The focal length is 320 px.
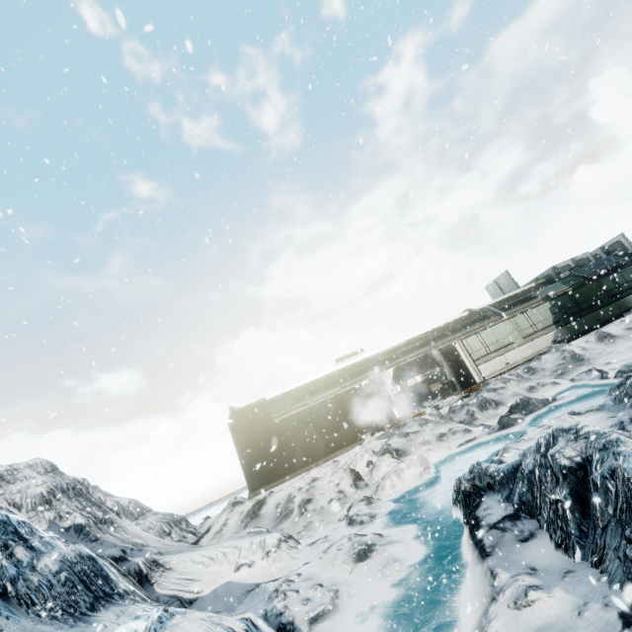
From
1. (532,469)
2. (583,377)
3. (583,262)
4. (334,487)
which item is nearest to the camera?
(532,469)

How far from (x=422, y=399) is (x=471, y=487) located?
21.4 metres

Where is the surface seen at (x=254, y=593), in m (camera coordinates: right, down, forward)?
(-1.29, 5.82, 6.62)

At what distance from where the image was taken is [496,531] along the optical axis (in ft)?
15.8

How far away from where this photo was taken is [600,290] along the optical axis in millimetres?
20938

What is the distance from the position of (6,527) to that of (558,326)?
84.6ft

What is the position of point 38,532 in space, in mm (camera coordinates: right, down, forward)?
(-6137, 4785, 6977)

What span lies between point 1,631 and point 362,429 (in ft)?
47.1

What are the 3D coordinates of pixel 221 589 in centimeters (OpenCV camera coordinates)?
(-215, 621, 719)

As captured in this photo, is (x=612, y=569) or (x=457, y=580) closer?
(x=612, y=569)

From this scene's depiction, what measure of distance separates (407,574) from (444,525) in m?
1.94

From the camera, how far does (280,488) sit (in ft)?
46.2

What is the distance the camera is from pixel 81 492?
36.0ft

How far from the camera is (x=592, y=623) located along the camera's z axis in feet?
9.20

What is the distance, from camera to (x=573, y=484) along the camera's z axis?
409cm

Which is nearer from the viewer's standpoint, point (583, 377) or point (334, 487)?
point (334, 487)

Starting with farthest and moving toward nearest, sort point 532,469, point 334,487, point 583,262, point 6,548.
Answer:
point 583,262 → point 334,487 → point 6,548 → point 532,469

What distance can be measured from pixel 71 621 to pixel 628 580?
788 cm

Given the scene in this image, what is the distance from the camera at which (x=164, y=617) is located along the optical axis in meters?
3.42

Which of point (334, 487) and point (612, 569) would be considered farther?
point (334, 487)

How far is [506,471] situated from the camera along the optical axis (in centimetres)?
562

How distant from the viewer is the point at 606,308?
20484 millimetres

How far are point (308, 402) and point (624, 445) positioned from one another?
49.8ft
